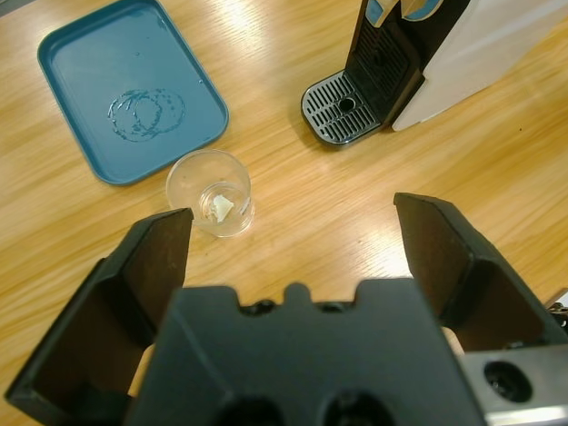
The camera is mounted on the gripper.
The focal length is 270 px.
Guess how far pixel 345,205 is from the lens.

12.8 inches.

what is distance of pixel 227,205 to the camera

That's 12.4 inches.

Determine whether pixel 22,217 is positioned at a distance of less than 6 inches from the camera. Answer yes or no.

No.

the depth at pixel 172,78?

Roughly 13.9 inches from the viewpoint.

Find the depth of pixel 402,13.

It's roughly 8.3 inches from the lens.

